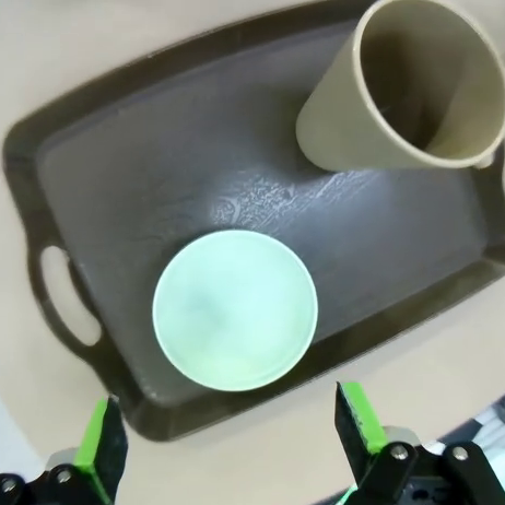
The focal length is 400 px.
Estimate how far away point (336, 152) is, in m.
0.239
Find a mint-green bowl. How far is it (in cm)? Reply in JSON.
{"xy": [235, 309], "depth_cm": 31.5}
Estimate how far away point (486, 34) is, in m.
0.321
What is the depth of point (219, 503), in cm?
35.8
